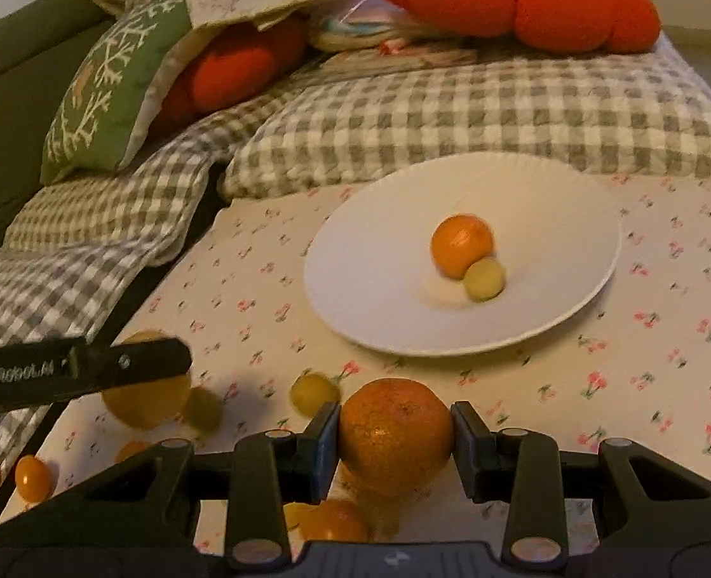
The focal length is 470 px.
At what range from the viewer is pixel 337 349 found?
1.042 ft

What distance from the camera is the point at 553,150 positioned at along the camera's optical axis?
38.2cm

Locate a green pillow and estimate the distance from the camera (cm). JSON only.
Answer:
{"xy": [106, 101], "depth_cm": 51.5}

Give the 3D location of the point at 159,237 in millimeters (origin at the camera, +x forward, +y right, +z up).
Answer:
(462, -205, 54)

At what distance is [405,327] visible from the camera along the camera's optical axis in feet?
0.905

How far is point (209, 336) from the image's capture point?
371 mm

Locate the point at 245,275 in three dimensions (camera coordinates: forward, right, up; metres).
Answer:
(0.418, -0.099, 0.012)

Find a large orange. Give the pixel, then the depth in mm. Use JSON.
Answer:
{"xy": [395, 433], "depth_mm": 116}

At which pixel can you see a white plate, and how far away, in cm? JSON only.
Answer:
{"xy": [373, 278], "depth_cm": 33.1}

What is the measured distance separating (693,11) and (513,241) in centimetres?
220.4

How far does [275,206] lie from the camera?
490 millimetres

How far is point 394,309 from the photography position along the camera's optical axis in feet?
0.987

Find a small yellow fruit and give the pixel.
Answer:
[312,392]

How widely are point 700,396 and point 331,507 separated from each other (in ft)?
0.681

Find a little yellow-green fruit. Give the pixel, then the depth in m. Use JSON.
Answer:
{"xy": [485, 280], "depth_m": 0.290}

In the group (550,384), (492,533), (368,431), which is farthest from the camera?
(550,384)

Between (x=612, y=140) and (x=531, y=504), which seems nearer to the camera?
(x=531, y=504)

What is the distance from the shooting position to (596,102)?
367 mm

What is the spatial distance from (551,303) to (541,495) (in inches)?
7.71

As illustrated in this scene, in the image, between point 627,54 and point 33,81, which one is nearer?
point 627,54

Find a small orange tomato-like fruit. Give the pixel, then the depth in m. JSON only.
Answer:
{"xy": [32, 477], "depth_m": 0.279}

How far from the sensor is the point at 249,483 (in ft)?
0.249

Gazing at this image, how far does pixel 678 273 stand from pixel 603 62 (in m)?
0.278
